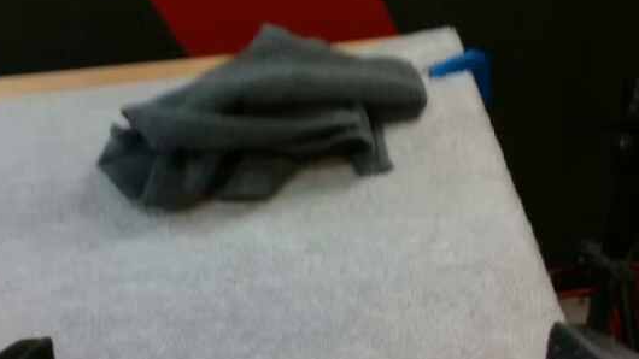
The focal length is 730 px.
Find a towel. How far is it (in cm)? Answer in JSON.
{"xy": [259, 123], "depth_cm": 54.9}
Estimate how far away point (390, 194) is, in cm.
55.5
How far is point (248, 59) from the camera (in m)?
0.59
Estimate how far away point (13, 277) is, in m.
0.54
